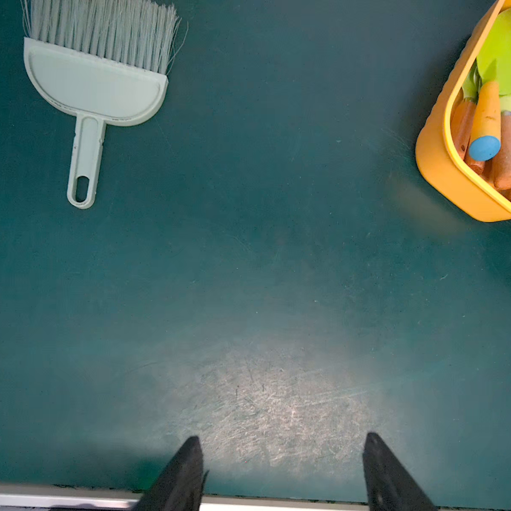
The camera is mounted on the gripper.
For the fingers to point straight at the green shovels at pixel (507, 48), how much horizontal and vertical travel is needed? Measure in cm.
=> right by 25.1 cm, up by 15.1 cm
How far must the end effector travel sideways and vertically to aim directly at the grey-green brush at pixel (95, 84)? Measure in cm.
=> left by 17.3 cm, up by 11.2 cm
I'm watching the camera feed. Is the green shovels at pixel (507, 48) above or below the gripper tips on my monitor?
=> above
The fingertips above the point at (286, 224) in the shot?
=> no
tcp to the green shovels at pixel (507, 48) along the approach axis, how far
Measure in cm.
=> 32.7 cm
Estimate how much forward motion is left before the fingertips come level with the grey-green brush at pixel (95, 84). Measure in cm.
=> 24.6 cm
